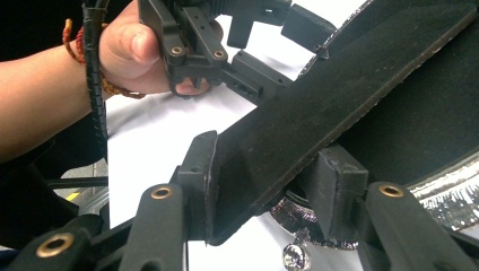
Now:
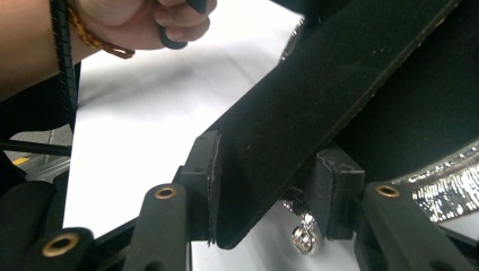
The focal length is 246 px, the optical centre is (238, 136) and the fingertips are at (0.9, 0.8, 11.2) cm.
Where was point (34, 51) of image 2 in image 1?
[67, 104]
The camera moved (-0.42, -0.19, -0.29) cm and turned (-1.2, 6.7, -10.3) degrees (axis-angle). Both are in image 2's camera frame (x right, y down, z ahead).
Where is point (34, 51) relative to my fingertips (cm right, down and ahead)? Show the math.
Same point in image 1: (67, 104)
Lens distortion: small
Without the rotation = (67, 104) rotated by (1.2, -6.7, 10.3) degrees = (30, 60)
Disparity in y = 60 - 51 = 9 px, too small to triangulate
Depth by eye ~ 21.2 cm
Right of the camera ~ -17.8 cm
Down from the camera ~ -7.4 cm
Offset = (right, down, depth) - fingertips = (-17.8, -7.4, 21.2) - (0.9, 0.8, 11.2) = (-18.7, -8.2, 10.0) cm
Would closing now pinch that exact spot? no
